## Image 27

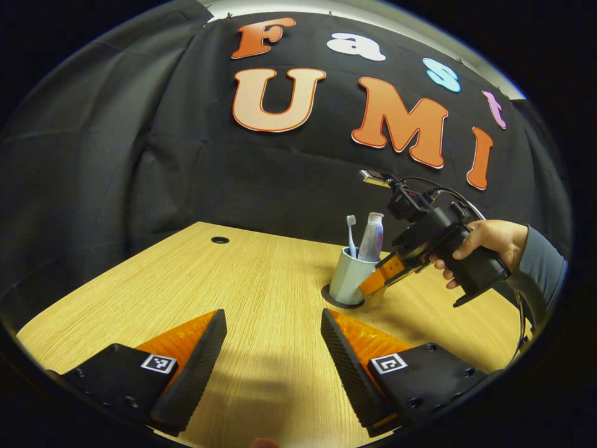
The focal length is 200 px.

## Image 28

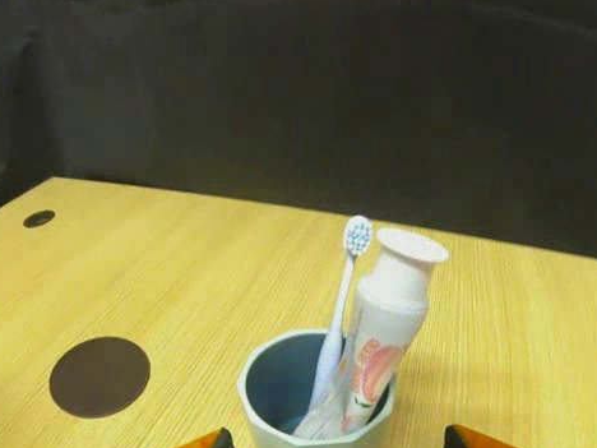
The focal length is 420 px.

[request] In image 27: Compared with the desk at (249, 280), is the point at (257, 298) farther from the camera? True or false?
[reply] False.
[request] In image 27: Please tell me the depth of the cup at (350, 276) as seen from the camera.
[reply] 36.9 cm.
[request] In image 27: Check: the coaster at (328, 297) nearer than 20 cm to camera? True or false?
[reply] False.
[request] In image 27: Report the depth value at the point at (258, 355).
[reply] 21.3 cm.
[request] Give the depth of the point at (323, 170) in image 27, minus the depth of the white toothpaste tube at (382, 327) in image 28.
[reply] 53.5 cm.
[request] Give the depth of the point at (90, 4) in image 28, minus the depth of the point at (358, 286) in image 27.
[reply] 7.7 cm.
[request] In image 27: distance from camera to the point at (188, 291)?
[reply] 31.3 cm.
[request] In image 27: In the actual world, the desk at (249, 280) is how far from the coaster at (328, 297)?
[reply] 17.8 cm.
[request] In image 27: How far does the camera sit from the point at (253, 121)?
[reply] 61.4 cm.
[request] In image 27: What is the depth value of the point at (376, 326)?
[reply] 31.5 cm.
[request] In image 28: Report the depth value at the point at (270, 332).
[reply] 33.5 cm.
